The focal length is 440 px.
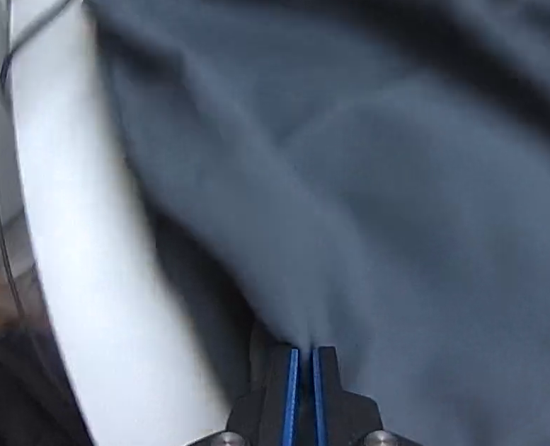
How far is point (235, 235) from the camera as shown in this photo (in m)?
0.15

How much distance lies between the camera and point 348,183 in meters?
0.17

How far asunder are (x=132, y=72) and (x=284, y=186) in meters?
0.10

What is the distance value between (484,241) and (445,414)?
0.225 ft

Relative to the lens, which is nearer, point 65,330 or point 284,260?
point 284,260

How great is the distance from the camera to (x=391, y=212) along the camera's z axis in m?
0.16

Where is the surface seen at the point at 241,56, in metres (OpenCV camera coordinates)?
(-0.017, -0.080, 0.200)

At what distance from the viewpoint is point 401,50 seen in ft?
0.60

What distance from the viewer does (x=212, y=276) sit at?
0.585 feet

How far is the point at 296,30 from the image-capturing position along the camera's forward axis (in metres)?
0.20

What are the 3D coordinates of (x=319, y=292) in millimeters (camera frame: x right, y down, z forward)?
(15, 24, 148)

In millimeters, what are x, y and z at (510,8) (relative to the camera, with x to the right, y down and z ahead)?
(104, -99, 159)

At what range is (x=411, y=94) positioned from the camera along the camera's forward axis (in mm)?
174

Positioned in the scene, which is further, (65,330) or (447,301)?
(65,330)

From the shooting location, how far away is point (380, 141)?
0.17 m

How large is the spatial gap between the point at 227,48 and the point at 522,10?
14.2cm

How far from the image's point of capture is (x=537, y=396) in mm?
138

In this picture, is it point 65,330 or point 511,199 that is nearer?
point 511,199

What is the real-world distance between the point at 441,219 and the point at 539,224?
0.04 m

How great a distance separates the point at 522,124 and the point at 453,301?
0.08 m

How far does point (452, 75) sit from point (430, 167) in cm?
4.9
